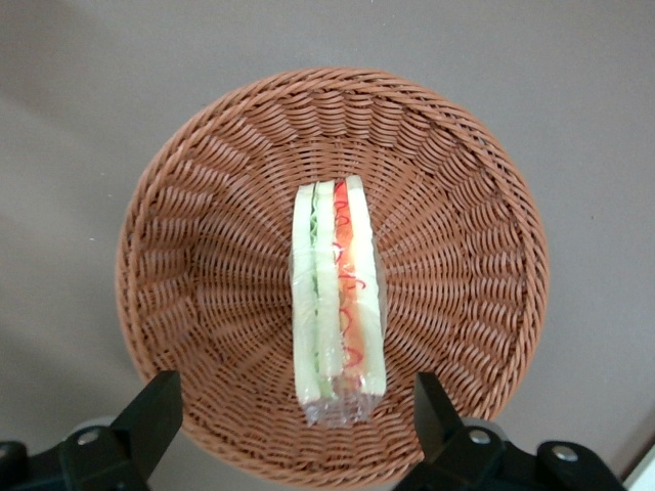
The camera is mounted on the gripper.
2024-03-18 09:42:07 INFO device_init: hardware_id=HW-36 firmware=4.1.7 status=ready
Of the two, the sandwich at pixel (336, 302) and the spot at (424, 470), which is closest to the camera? The spot at (424, 470).
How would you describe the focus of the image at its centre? Reasonably sharp and clear.
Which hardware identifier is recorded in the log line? The recorded hardware identifier is HW-36.
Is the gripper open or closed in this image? The gripper is open, with its two black fingers spread well apart.
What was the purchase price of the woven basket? The price of the basket cannot be determined from the photo.
